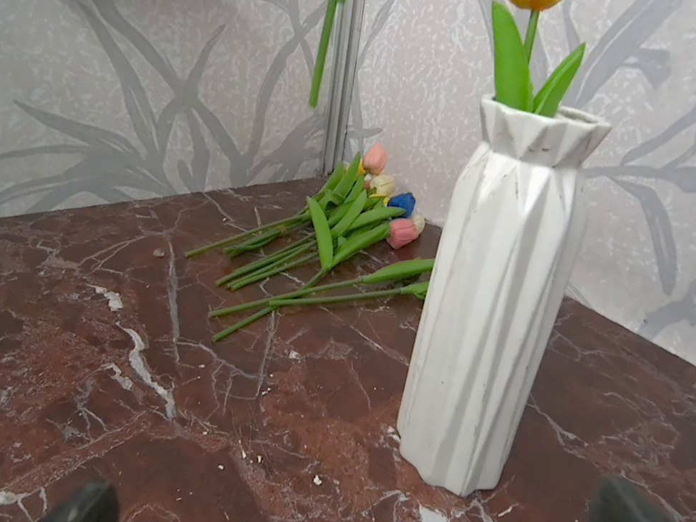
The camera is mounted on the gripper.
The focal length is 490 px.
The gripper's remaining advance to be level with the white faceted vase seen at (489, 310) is 17 cm.
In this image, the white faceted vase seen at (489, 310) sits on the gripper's right.
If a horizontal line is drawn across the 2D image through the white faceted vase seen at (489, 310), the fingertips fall below it.
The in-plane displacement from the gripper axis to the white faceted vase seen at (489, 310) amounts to 9 cm to the right and 8 cm down.
